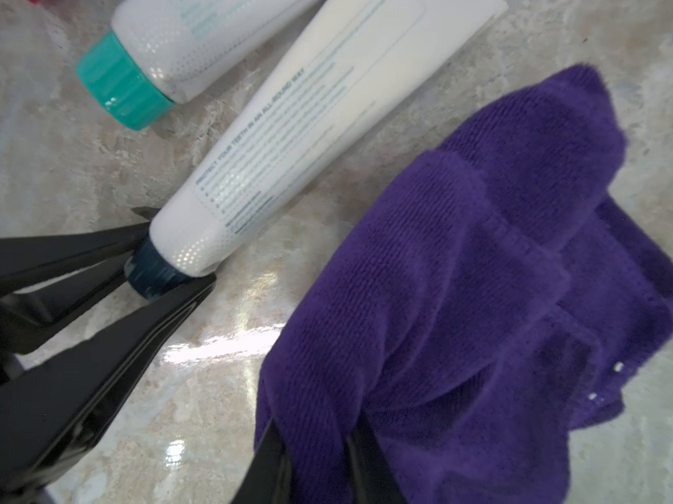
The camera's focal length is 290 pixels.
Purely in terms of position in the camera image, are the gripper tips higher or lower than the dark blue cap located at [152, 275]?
lower

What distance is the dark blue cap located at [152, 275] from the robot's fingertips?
8.5 cm

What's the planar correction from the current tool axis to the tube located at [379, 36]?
right 1.8 cm, up 10.4 cm

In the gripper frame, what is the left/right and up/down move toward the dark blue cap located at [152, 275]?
left 7.2 cm, up 2.5 cm

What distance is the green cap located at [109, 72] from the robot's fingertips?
13.2 cm

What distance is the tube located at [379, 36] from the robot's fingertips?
12.3 cm

